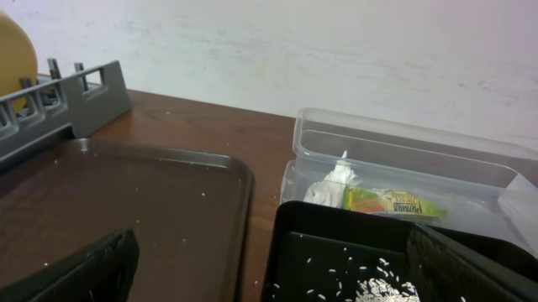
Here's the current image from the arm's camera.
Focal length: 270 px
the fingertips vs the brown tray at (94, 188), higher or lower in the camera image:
lower
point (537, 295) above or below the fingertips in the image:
below
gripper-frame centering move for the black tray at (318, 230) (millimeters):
right by 59, down by 145
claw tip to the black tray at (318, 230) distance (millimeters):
236
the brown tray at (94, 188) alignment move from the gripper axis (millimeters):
left by 220, down by 117
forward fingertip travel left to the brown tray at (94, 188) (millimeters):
220
